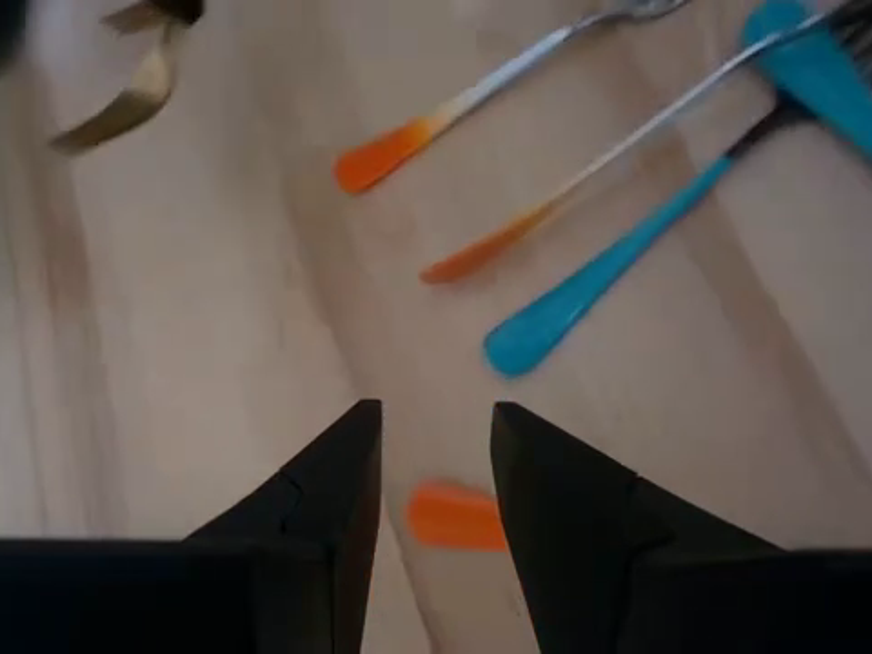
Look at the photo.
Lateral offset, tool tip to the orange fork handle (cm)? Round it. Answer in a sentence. Taken left-right from the claw, the orange fork handle is located 1 cm right.
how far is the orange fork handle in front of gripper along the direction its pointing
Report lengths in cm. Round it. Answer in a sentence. Moving straight along its axis, the tool tip reaches the level of the orange fork handle after 7 cm.
